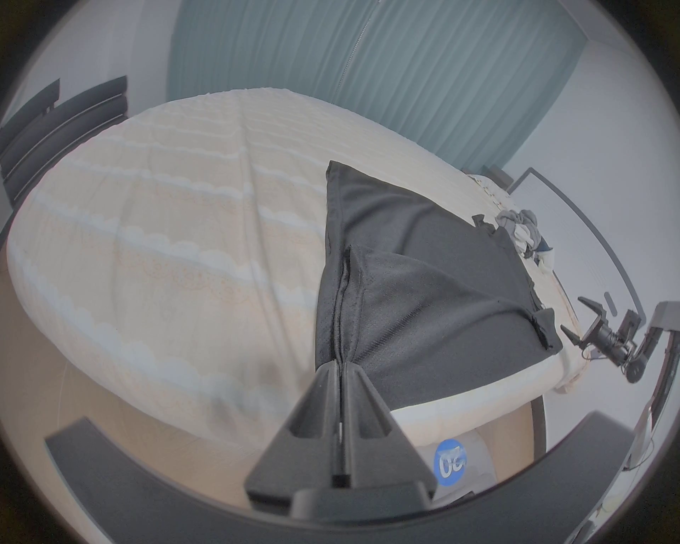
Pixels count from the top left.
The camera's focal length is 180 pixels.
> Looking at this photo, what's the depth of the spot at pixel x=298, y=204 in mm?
188 millimetres
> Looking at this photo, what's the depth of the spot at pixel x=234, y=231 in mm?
136 millimetres
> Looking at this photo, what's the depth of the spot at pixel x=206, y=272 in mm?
109 millimetres
